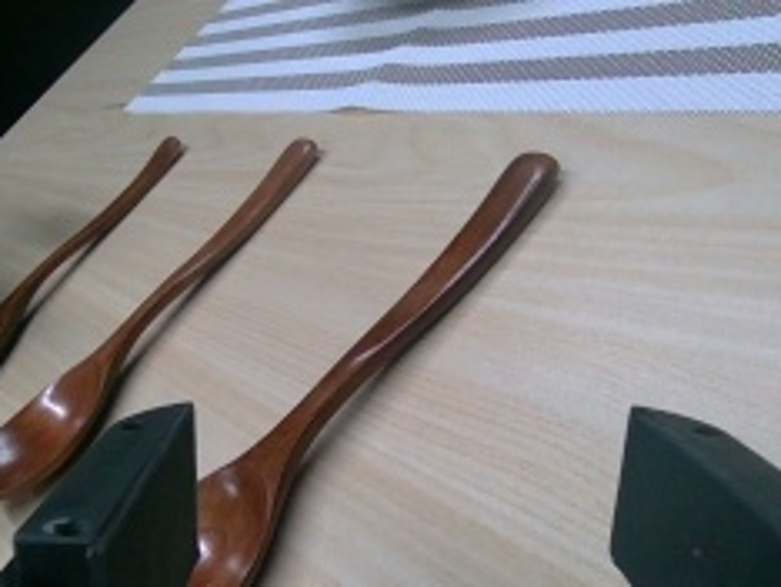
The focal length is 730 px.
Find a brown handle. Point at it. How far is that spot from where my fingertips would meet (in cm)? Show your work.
Where the fingertips would meet: pixel (393, 442), depth ≈ 11.2 cm
Brown handle: pixel (502, 218), depth ≈ 19.5 cm
Forward = object depth − fingertip depth = 19.5 − 11.2 = 8.3 cm
Right of the fingertips ≈ 3.6 cm
Down from the fingertips ≈ -5.5 cm
Straight-line distance = √(forward² + right² + down²) = √(8.3² + 3.6² + (-5.5)²) = 10.6 cm
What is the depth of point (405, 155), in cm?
25.2
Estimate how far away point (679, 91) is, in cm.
19.7
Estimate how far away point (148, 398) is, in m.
0.25
